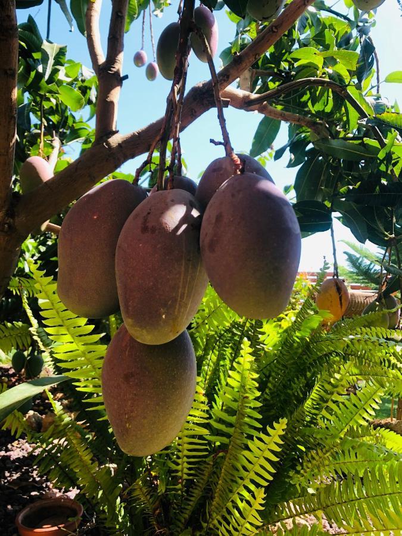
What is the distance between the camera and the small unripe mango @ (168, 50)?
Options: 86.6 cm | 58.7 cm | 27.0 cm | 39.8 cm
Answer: 86.6 cm
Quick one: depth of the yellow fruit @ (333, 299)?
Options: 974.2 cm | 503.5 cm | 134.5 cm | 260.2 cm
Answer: 134.5 cm
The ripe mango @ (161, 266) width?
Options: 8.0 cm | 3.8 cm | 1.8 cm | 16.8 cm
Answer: 8.0 cm
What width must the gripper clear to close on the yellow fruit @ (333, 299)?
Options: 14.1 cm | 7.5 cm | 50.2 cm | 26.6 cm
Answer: 7.5 cm
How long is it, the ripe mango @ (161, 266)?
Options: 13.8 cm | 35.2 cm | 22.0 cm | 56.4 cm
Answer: 13.8 cm
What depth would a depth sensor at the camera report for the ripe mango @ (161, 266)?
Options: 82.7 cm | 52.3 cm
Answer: 52.3 cm
